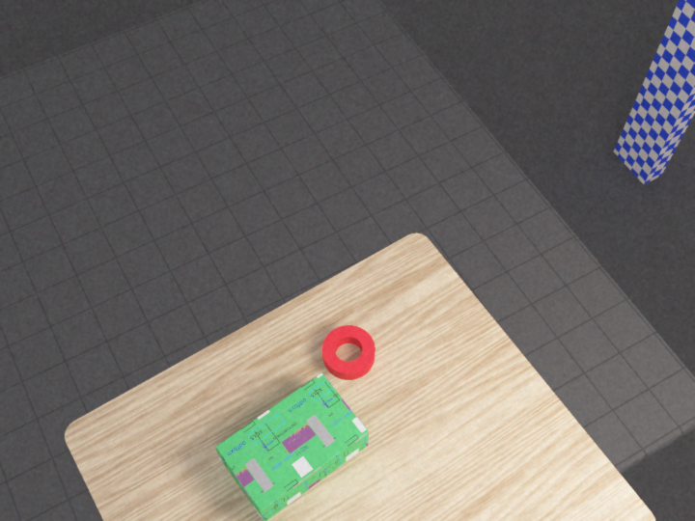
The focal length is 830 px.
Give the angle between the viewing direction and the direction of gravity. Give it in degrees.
31 deg
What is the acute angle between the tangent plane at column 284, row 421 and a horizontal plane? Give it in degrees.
0 deg
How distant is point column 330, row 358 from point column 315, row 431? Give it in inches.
4.1 inches
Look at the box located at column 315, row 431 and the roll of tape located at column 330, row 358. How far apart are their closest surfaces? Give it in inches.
0.8 inches
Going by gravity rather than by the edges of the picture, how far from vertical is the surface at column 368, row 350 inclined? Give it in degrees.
89 deg
